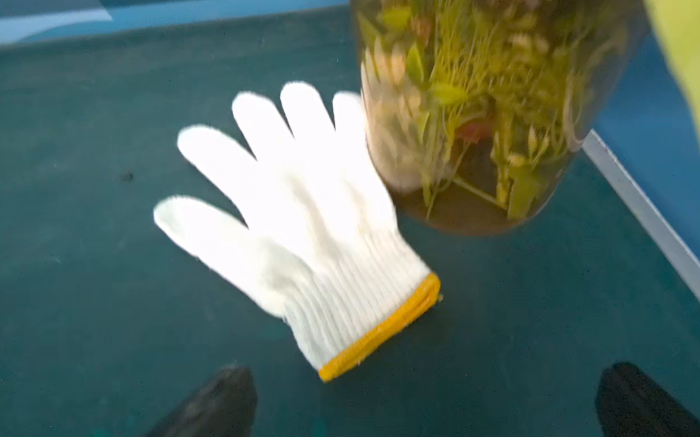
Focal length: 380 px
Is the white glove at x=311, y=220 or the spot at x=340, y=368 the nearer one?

spot at x=340, y=368

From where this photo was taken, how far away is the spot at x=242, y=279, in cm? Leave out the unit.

24.0

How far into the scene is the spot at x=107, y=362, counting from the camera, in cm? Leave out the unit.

22.5

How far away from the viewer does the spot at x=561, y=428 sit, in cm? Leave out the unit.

18.2

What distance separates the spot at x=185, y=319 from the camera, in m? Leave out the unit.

0.234

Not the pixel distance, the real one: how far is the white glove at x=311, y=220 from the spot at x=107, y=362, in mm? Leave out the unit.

122

